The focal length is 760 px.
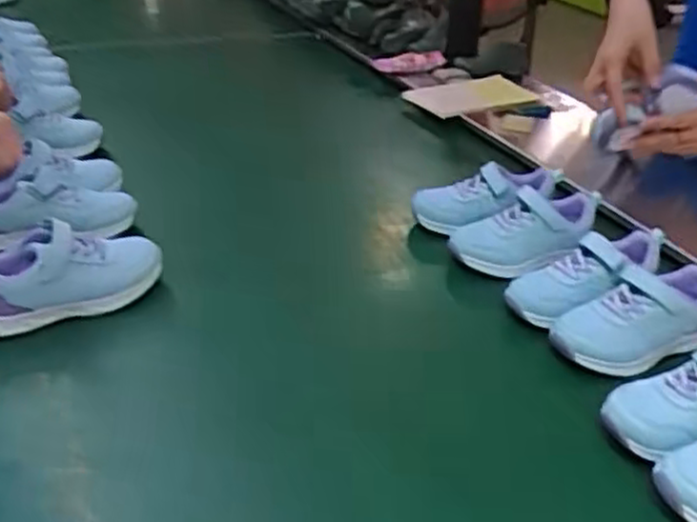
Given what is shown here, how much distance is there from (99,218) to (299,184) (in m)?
0.86

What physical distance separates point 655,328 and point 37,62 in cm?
103.2

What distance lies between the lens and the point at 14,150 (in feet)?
2.83

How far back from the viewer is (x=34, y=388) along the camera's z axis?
67.3cm

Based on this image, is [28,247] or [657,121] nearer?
[28,247]

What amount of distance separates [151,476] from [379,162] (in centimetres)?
88.0

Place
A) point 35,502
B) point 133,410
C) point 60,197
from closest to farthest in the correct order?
1. point 35,502
2. point 133,410
3. point 60,197

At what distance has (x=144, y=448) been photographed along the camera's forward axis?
696mm

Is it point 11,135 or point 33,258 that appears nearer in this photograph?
point 33,258

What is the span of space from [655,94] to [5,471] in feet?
2.75

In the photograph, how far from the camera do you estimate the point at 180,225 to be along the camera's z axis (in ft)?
6.13

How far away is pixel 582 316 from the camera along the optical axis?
73.4cm

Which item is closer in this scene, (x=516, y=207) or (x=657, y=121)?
(x=516, y=207)

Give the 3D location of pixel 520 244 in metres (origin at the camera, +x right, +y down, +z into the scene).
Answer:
(0.191, -0.019, 0.840)

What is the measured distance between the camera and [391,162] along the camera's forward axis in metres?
1.42

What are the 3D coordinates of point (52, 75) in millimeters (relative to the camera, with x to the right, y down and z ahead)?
(-463, -291, 1196)

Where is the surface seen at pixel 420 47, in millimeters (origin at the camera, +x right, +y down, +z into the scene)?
(141, -415, 1463)

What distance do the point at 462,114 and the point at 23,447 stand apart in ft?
2.85

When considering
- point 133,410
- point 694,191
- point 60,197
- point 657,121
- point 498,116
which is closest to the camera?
point 133,410

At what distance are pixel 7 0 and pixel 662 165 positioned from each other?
1.47 metres

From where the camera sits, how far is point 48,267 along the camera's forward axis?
0.69 m

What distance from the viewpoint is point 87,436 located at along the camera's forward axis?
69.1cm

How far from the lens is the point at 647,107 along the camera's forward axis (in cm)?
97.1
